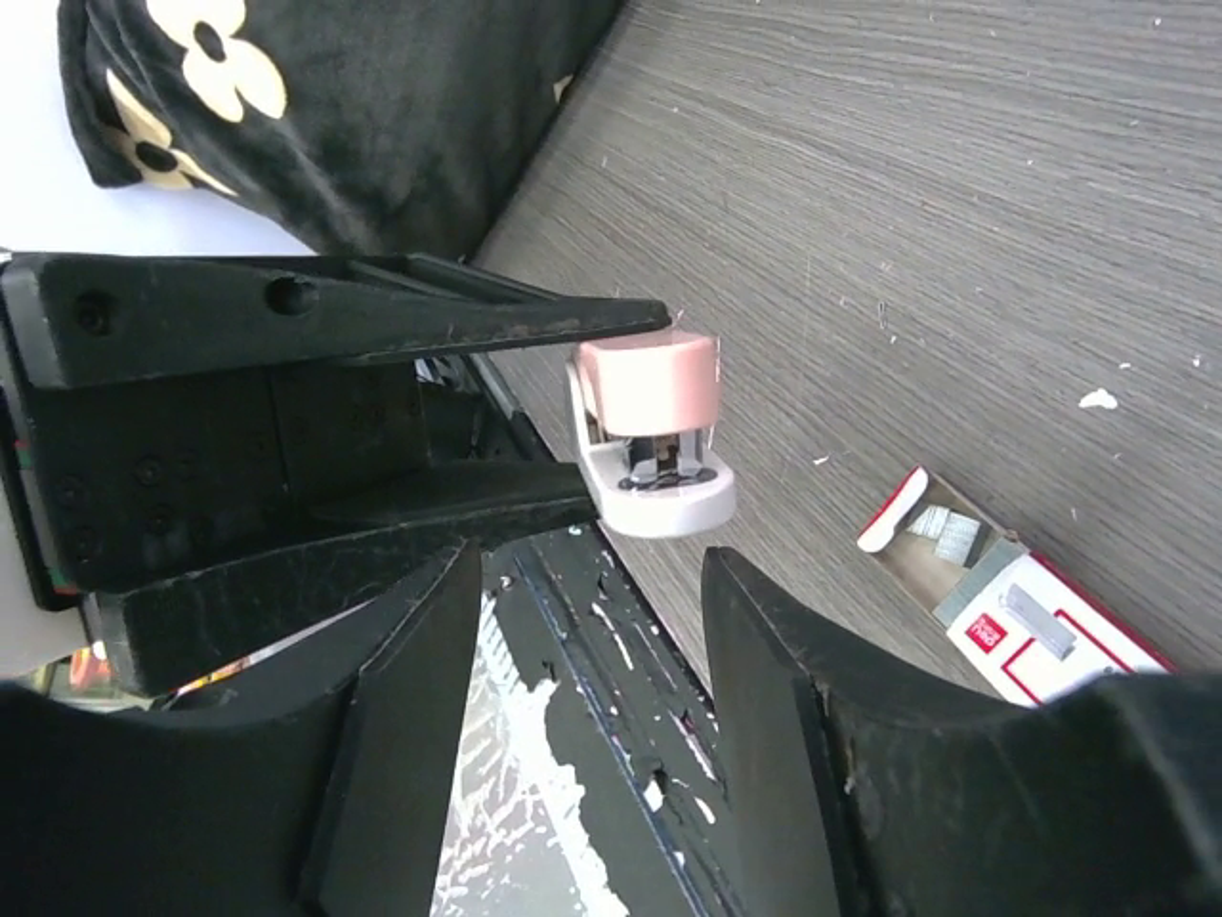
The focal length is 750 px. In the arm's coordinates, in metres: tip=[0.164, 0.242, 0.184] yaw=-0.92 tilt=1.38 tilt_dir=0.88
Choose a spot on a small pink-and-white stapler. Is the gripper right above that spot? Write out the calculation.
Small pink-and-white stapler: at (642, 390)
Going straight down, the gripper lands at: (971, 643)
Offset right in the image ~ 0.026 m, ignoring height (the point only appears left of the landing spot because of the viewpoint)
Offset up in the image ~ 0.023 m
Image right, in the arm's axes = (cos(yaw), sin(yaw)) = (cos(-0.92), sin(-0.92)) = (0.606, -0.796)
Image up, in the arm's axes = (-sin(yaw), cos(yaw)) = (0.796, 0.606)
Move = offset right * image right + offset up * image up = 0.026 * (0.606, -0.796) + 0.023 * (0.796, 0.606) = (0.034, -0.007) m
Target = tip + move = (0.164, 0.242) + (0.034, -0.007) = (0.198, 0.235) m
Length of the move = sqrt(0.034**2 + (-0.007)**2) = 0.035 m
Lined up (within 0.02 m)? 0.035 >= 0.02, so no
